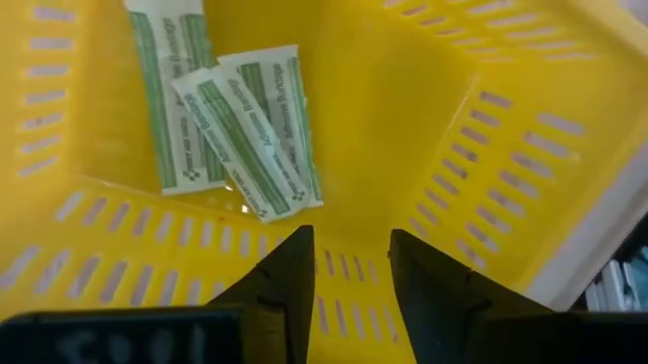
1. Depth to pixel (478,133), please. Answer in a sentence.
It's roughly 11.8 centimeters from the lens.
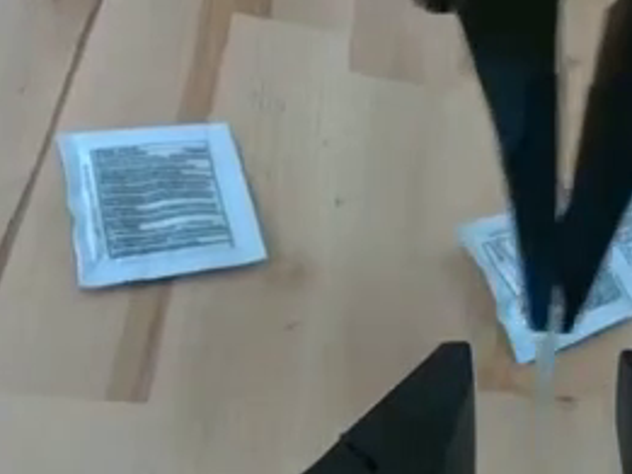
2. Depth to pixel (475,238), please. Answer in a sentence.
It's roughly 25.1 centimeters from the lens.
